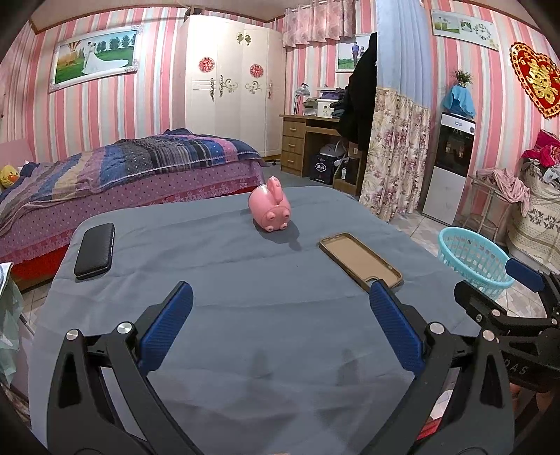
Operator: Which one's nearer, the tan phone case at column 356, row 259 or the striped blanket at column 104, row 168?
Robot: The tan phone case is nearer.
